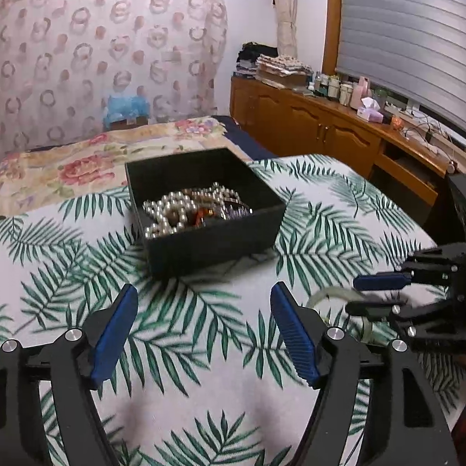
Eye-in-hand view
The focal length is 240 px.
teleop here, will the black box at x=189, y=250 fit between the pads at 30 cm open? yes
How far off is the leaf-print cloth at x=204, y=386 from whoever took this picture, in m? 0.141 m
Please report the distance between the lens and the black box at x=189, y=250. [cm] 19.2 cm
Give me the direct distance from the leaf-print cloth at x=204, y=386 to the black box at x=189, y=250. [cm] 10.8 cm
